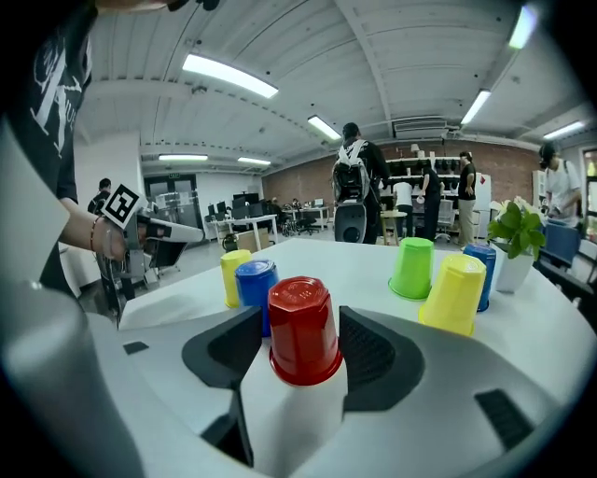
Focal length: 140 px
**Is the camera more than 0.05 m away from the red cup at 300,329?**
yes

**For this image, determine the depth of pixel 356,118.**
It's roughly 2.54 m from the lens.

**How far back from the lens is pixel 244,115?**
2.18 m.

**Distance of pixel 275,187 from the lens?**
About 5.82 m from the camera.

